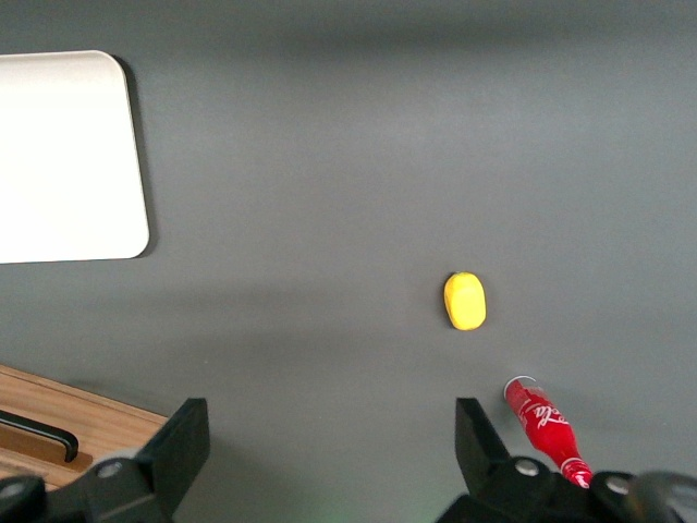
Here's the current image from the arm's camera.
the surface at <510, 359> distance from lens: 23.9 inches
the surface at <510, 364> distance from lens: 24.0 inches
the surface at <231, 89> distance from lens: 21.1 inches
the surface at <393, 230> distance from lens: 22.5 inches
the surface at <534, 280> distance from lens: 22.9 inches
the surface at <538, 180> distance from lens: 21.8 inches
